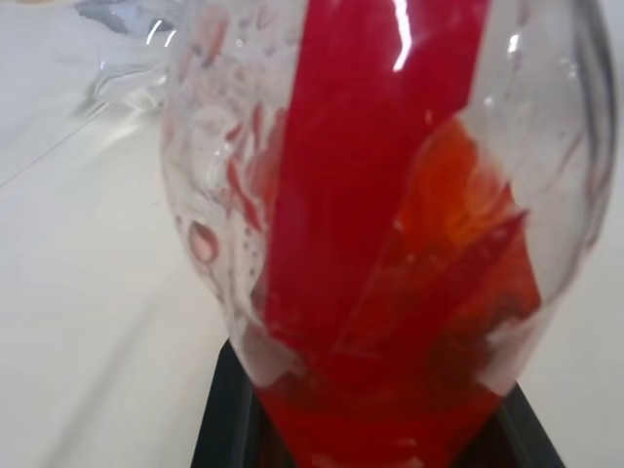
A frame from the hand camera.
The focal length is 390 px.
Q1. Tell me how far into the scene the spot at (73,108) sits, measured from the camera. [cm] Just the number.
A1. 27.7

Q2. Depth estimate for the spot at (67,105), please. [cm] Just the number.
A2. 28.1

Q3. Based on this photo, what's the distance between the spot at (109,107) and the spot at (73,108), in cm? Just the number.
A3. 2.7

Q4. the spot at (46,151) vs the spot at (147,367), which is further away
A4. spot at (46,151)

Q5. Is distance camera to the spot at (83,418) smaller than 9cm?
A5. Nope.

